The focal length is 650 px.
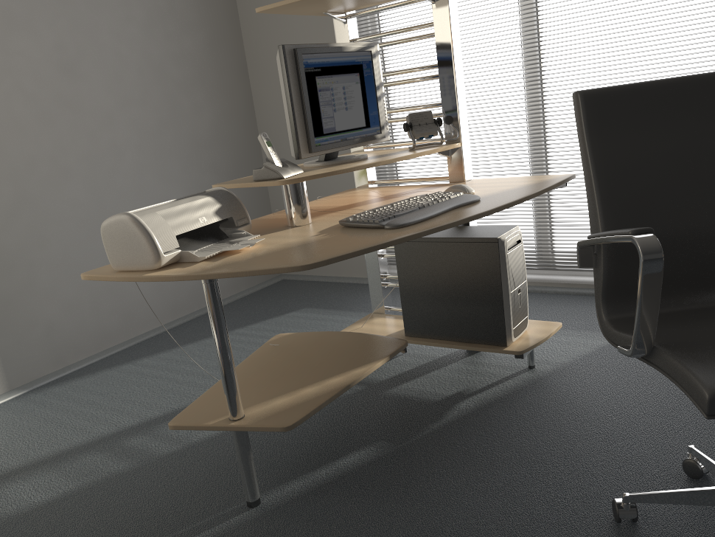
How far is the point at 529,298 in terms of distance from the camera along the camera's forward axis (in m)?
3.41

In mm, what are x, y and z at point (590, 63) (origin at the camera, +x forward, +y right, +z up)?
(3105, 1103, 967)

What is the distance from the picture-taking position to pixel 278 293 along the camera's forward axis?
4.17m

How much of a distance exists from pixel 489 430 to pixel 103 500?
125 centimetres

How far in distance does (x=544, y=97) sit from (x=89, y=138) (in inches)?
92.1

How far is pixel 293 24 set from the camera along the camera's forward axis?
3.92 m

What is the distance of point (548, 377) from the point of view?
247cm

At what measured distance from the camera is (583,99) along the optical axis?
5.16ft

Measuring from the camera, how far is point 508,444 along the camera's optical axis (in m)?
2.05

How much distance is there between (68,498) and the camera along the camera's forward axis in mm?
2085

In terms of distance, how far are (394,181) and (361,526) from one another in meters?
1.54

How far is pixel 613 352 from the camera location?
2607 mm

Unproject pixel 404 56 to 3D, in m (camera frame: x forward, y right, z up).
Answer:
(3.77, 0.27, 1.22)

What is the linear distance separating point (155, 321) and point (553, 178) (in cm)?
234

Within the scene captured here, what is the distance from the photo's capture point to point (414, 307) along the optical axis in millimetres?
2643

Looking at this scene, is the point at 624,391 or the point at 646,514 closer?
the point at 646,514

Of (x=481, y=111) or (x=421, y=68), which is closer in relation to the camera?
(x=421, y=68)

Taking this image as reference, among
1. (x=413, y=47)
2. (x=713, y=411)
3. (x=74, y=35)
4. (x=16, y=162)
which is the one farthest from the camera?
(x=413, y=47)

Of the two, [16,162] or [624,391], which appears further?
[16,162]

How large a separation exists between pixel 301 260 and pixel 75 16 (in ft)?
7.83

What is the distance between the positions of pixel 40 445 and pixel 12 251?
998 millimetres

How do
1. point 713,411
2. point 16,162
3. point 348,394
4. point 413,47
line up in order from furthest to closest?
point 413,47 → point 16,162 → point 348,394 → point 713,411

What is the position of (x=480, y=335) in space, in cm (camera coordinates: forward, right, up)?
(250, 47, -26)
